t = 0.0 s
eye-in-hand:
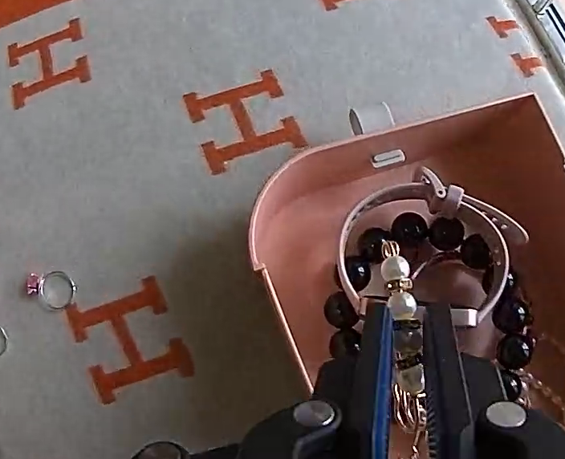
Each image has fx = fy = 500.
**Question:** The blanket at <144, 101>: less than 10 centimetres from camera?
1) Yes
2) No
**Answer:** 2)

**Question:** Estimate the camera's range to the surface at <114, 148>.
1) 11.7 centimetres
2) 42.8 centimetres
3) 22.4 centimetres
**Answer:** 3)

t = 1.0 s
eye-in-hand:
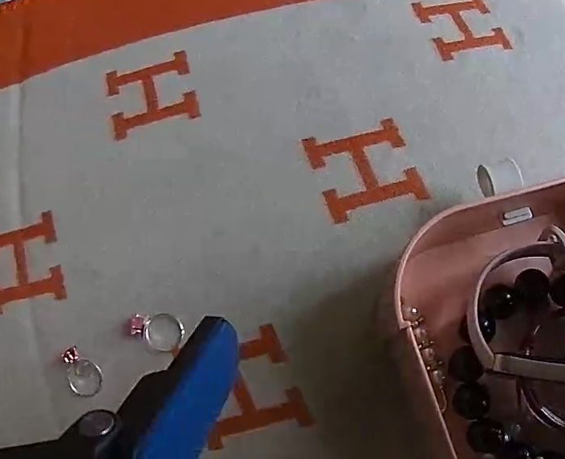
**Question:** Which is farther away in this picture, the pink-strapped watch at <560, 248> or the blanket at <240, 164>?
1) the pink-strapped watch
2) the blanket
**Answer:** 2)

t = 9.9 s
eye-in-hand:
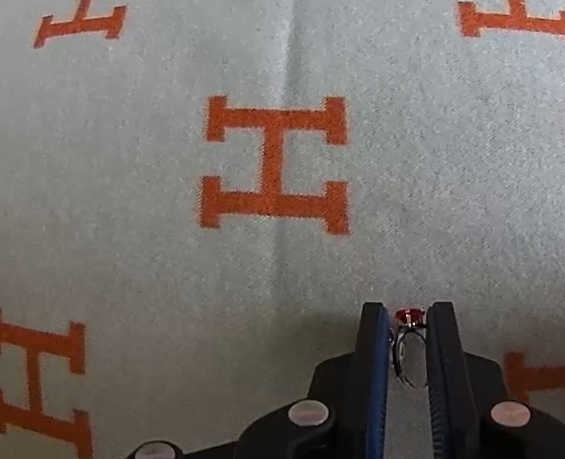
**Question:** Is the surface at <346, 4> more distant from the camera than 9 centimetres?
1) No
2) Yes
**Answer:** 2)

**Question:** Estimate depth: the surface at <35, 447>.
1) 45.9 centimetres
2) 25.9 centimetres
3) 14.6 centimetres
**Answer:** 3)

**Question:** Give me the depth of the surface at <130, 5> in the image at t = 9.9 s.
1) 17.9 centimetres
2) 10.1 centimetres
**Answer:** 1)

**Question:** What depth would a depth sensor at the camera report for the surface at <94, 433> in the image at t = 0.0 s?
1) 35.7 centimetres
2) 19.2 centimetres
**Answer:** 2)

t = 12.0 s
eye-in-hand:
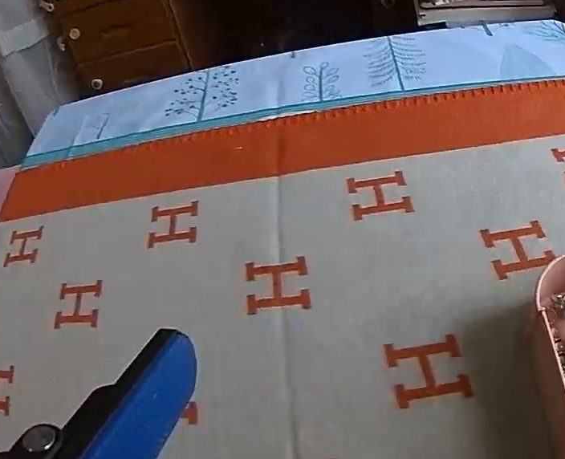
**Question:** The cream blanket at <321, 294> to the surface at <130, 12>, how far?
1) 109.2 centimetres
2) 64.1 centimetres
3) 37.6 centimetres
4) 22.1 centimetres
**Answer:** 1)

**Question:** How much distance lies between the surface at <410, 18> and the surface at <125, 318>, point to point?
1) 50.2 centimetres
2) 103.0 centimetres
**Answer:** 2)

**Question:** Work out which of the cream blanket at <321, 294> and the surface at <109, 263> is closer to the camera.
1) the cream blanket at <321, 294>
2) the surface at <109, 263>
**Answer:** 1)

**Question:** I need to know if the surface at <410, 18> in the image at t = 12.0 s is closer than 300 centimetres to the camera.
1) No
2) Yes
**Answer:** 2)

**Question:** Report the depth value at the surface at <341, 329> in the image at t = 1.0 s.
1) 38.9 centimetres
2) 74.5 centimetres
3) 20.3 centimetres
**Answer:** 3)

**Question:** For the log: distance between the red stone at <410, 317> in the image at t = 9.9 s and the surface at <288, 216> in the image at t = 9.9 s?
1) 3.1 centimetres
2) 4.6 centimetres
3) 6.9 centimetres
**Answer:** 2)

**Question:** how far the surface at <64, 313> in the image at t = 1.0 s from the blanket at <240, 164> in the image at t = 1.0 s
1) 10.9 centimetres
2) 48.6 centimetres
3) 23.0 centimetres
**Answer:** 1)

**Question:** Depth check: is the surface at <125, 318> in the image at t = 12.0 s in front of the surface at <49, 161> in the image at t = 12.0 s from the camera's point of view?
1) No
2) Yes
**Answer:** 2)

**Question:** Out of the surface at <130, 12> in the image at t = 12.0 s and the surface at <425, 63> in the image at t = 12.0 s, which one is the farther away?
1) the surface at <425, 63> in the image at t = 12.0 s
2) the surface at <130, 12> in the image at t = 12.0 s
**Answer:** 2)

